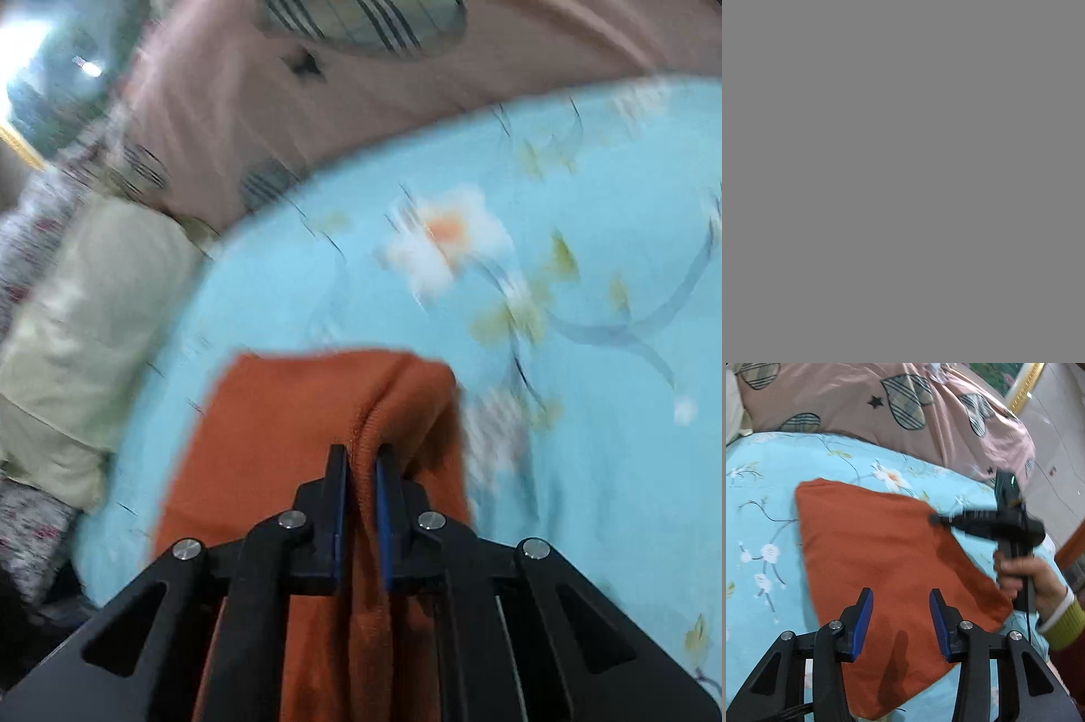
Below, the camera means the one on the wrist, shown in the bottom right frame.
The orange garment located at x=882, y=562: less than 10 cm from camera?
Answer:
Nope
